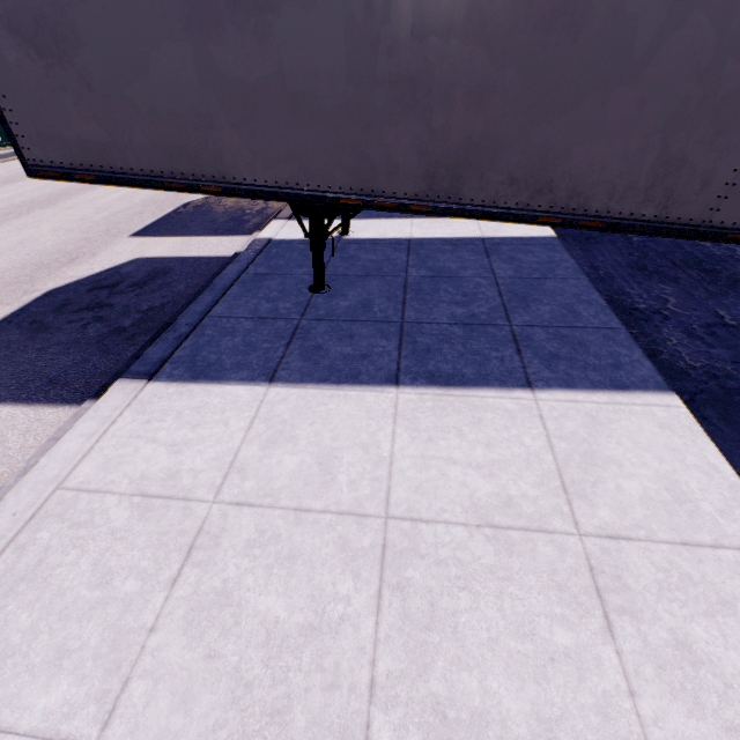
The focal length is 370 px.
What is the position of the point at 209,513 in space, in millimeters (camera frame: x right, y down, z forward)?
(-1126, 1012, 2602)

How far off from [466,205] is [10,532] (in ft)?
15.8

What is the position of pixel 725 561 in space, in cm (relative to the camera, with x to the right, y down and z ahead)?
(215, 115, 223)

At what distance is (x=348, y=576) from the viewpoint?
2248 mm

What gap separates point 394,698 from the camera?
5.93ft

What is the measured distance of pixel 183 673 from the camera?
6.28 feet

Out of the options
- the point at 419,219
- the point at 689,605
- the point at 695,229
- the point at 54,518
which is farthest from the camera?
the point at 419,219

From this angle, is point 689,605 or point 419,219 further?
point 419,219

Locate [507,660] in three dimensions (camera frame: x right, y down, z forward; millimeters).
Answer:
(705, 1497, 1904)

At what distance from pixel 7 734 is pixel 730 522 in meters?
4.20

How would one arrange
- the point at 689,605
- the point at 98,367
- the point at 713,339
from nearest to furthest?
the point at 689,605, the point at 98,367, the point at 713,339

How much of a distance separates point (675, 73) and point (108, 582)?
5.81m

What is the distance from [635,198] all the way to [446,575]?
4.10 metres

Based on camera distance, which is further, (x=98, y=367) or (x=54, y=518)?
(x=98, y=367)

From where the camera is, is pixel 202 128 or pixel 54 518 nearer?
pixel 54 518

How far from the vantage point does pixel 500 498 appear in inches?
103

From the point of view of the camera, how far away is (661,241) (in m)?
7.75

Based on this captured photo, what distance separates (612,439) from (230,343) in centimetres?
384

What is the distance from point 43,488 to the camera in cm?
279

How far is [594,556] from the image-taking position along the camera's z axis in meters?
2.28

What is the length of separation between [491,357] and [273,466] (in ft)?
7.87

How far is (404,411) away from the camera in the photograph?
130 inches

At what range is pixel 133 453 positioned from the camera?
304 centimetres
